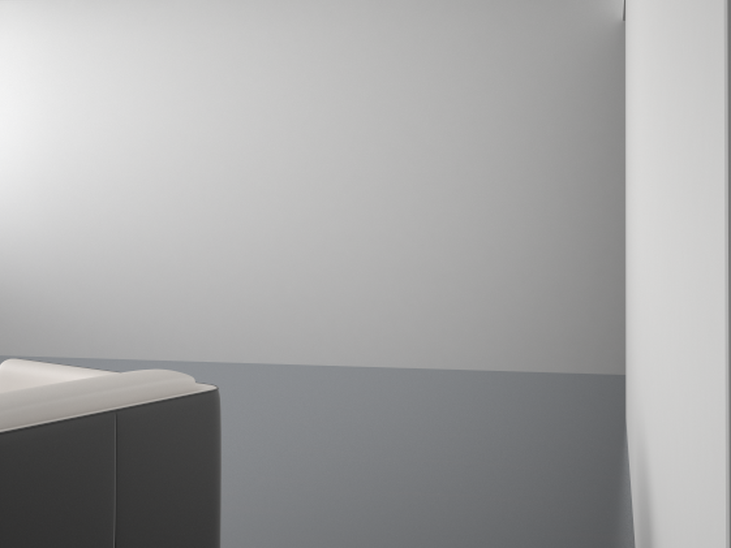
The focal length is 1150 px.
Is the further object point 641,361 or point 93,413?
point 641,361

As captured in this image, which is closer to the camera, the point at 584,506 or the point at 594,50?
the point at 584,506

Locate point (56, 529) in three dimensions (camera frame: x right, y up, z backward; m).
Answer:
(-0.66, -0.54, -2.57)

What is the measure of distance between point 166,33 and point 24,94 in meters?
1.13

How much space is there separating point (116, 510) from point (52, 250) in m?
5.67

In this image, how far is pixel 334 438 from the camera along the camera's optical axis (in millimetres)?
5507

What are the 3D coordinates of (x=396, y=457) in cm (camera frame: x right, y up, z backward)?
(14, -79, -511)

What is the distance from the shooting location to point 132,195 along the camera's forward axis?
795cm

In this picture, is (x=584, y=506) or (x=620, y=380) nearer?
(x=584, y=506)

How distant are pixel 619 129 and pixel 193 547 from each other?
5.04m

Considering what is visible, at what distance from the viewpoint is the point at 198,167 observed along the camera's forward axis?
784 centimetres

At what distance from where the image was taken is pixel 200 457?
291cm

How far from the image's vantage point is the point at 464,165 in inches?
294

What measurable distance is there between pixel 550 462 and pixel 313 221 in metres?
3.15

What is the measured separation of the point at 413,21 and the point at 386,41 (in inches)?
8.8

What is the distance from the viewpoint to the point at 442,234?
24.7 ft

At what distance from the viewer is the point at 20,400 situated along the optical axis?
2.58 metres

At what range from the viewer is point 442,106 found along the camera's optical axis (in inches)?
294

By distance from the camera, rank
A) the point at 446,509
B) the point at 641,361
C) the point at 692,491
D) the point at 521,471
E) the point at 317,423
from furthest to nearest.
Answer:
the point at 317,423
the point at 521,471
the point at 446,509
the point at 641,361
the point at 692,491

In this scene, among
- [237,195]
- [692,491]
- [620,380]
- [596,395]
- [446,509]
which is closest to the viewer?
[692,491]

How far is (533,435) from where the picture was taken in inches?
218

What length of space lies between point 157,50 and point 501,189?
2556mm

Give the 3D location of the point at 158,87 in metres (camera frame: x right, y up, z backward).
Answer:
(-1.42, 1.28, -7.86)
